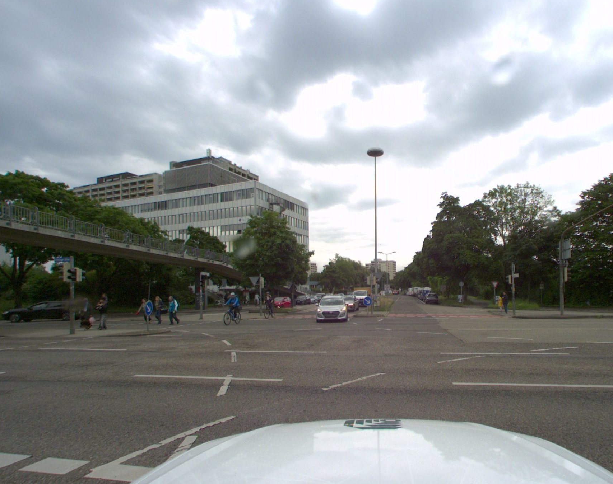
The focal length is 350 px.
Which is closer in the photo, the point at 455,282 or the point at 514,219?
the point at 514,219

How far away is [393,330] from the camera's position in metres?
12.8

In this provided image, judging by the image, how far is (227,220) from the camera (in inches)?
3357

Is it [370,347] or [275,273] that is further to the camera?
[275,273]

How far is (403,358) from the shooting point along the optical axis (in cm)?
704

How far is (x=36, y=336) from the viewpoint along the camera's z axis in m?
15.8

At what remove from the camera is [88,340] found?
13229 millimetres

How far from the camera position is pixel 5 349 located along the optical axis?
446 inches

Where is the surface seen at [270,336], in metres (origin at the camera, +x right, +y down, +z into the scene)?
(-1.21, 3.28, 12.37)

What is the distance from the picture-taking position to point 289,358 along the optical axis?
7.57 metres

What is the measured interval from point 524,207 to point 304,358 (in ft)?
147

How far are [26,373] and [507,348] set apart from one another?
10.2 m

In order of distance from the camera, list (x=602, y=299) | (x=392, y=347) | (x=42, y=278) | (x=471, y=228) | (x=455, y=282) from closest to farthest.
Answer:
(x=392, y=347)
(x=602, y=299)
(x=471, y=228)
(x=455, y=282)
(x=42, y=278)

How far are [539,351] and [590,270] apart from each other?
2849cm

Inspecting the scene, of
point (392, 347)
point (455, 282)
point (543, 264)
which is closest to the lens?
point (392, 347)

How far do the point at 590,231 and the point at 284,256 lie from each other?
3197cm

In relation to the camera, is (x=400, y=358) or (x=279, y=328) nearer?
(x=400, y=358)

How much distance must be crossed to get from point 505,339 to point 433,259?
35.3 m

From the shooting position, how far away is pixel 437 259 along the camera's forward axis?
46.1m

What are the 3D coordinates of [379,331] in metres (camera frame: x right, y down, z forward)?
(2.86, 3.41, 12.94)

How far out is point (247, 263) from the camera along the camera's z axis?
3113 cm

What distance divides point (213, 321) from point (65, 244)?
36.6 feet

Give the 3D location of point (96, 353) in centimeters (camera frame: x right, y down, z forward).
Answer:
(-520, 286, 960)
